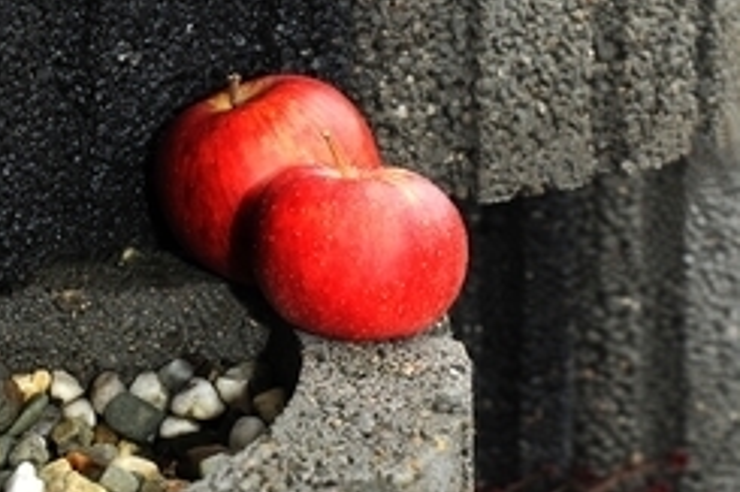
How far apart, point to point, are the surface at (508, 264) and the pair of red apple at (309, 209)? (Unit: m)
It's about 0.3 m.
How far apart, point to point, are the red apple at (249, 158) and the surface at (19, 10)? (Unit: m)
It's about 0.1 m.
Please report the distance between the lens and the red apple at (249, 158). (Unit: m)
I'd say 1.2 m.
